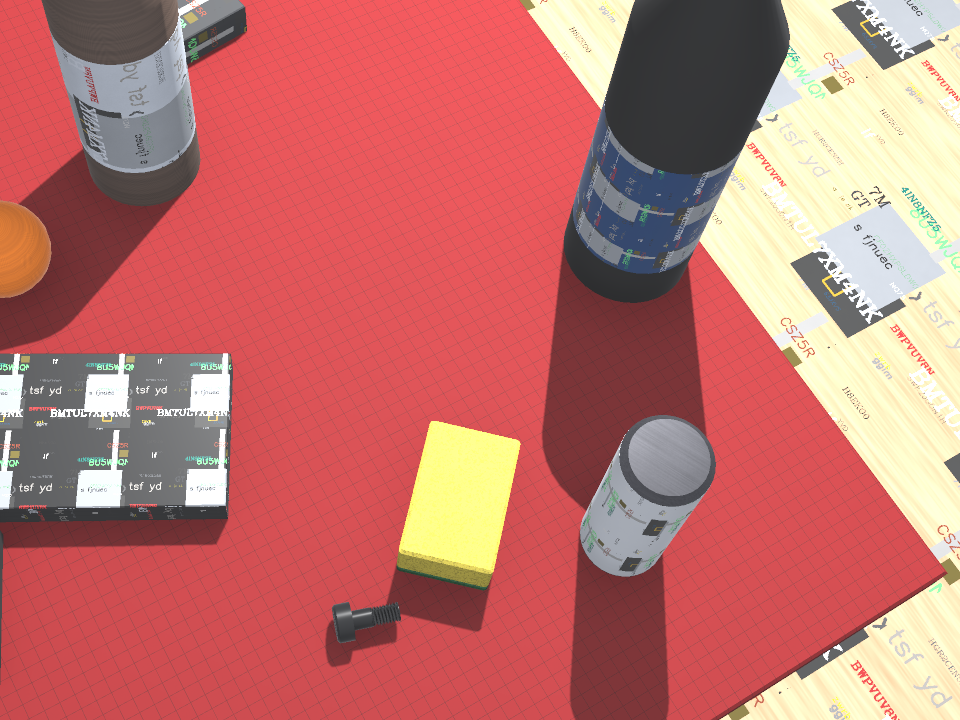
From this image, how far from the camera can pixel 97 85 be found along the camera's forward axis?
78.9cm

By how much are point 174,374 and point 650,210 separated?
311 millimetres

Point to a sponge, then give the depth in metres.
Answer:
(458, 506), 0.793 metres

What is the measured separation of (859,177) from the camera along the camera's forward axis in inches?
68.35

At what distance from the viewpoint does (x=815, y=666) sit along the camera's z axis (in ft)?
4.712

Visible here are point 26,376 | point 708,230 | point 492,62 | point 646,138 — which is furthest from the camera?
point 708,230

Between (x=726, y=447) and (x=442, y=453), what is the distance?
19.4 cm

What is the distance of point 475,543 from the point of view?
783mm

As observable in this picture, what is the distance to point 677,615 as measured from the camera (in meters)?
0.814

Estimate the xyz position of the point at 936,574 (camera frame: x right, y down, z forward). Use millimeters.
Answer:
(290, 136, 844)

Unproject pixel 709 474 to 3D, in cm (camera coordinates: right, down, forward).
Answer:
(12.3, 6.1, 71.2)

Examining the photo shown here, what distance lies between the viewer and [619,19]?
1.814 metres

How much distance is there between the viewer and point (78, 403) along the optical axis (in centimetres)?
81.0

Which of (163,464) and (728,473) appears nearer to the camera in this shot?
(163,464)

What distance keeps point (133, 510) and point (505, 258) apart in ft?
0.992

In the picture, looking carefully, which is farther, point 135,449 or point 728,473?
point 728,473

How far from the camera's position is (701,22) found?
26.92 inches

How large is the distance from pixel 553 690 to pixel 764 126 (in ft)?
3.756
